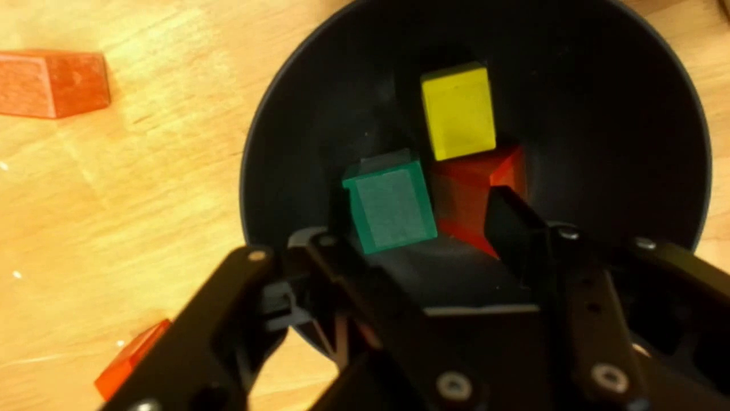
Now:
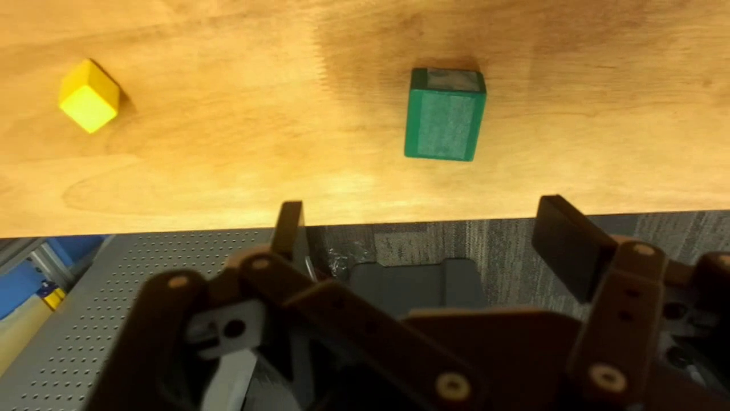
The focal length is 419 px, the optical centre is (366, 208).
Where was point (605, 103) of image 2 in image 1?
out of view
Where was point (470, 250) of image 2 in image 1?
out of view
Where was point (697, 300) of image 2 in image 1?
on the gripper
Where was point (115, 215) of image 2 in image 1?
out of view
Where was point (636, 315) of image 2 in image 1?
on the gripper
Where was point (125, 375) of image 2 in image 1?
on the gripper
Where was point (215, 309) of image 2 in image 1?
on the gripper
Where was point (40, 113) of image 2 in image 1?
out of view
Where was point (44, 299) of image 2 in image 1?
out of view
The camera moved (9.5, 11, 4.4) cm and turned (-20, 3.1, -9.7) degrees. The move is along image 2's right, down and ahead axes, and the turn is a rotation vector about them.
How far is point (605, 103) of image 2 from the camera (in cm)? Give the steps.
Match in image 1: out of view, so can't triangulate
Depth by eye ≈ 22.0 cm
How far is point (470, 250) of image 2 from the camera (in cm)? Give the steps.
Match in image 1: out of view, so can't triangulate
Depth by eye ≈ 123.3 cm
